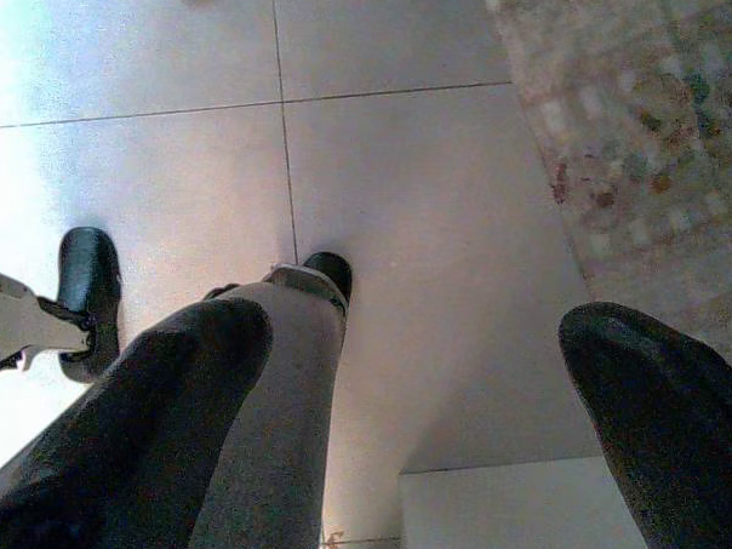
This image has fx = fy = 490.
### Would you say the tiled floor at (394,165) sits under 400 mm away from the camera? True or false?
false

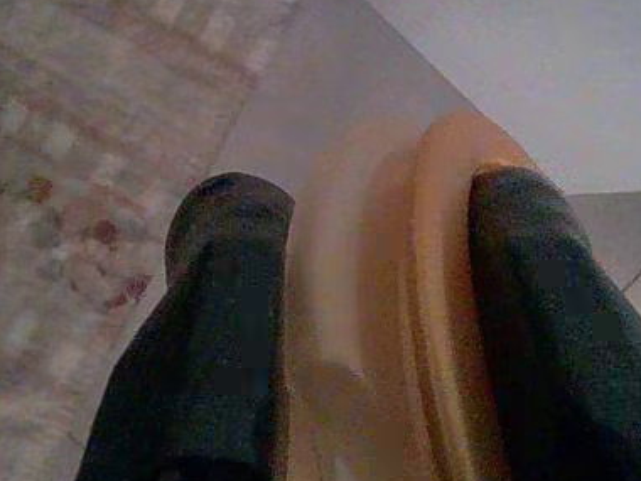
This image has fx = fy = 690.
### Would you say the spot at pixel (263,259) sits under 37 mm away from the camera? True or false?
false

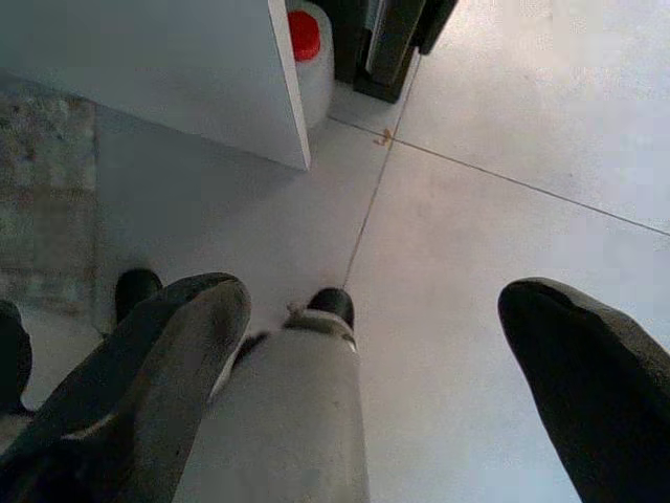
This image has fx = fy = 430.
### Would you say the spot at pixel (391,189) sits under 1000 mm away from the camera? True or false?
true

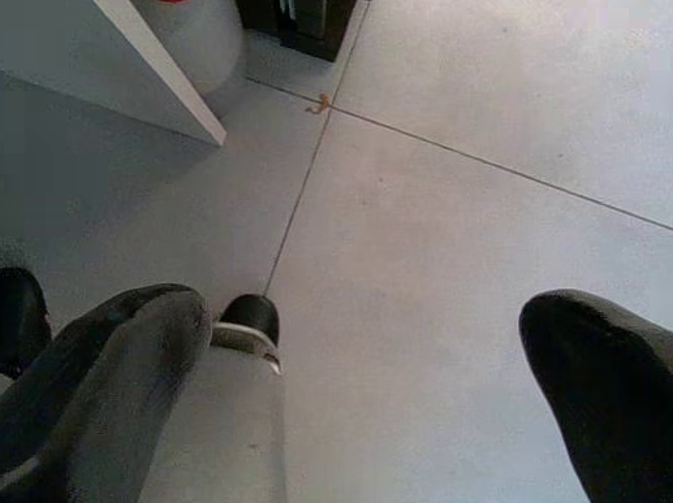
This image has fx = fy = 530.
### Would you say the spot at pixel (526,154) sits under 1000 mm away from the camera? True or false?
true

